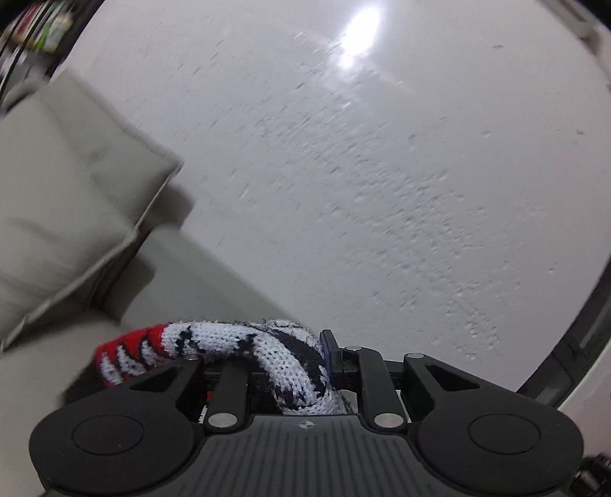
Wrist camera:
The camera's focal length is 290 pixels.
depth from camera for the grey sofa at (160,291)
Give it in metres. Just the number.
0.680
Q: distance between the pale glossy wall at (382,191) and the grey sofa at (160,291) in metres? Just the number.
0.634
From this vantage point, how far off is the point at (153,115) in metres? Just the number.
0.716
